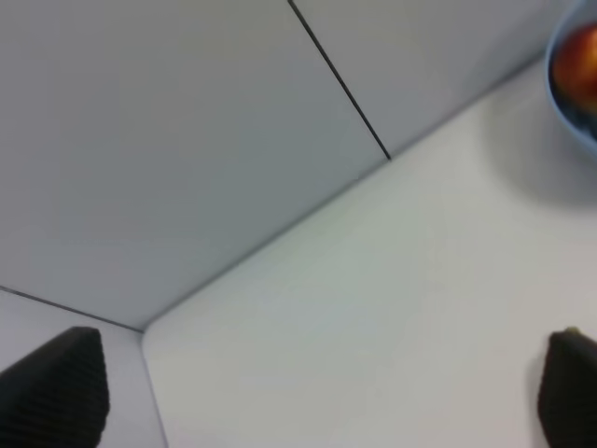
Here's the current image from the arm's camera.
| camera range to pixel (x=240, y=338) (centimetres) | 67 |
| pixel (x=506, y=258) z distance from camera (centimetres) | 56 |
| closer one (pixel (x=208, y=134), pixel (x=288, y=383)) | pixel (x=208, y=134) |
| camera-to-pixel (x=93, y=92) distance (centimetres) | 44 |
